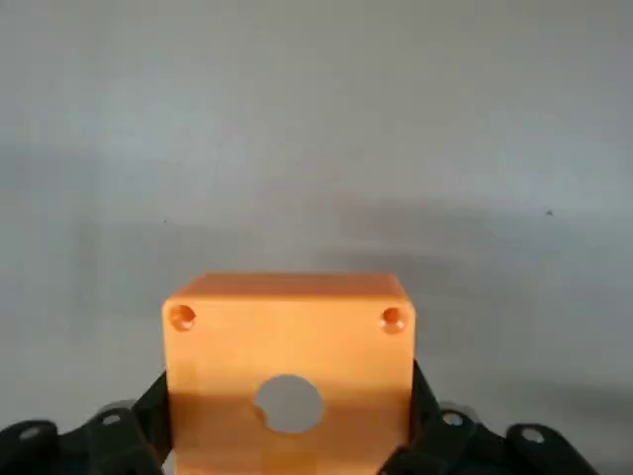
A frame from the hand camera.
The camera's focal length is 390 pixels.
what depth is pixel (219,292) at
Report lengths in inches.
Answer:
5
Find the depth of pixel (286,39). Report lengths in inches.
Answer:
11
Taking 5 in as the threshold, is pixel (285,388) beyond it from the camera? Return a boolean.
Answer:
true
Given 20 in, is pixel (267,126) nearer the camera than that? Return a boolean.
Answer:
true
distance camera pixel (60,109)
Report lengths in inches.
Answer:
11
how far between pixel (285,388) and pixel (60,109)
Report lengths in inches.
Answer:
11
